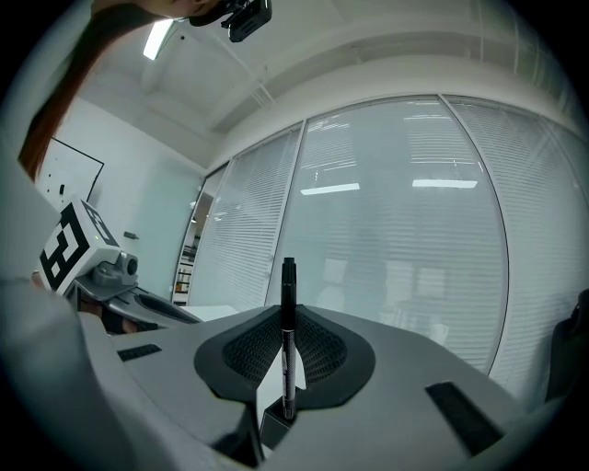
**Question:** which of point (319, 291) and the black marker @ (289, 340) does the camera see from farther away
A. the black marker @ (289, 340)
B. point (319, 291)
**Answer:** B

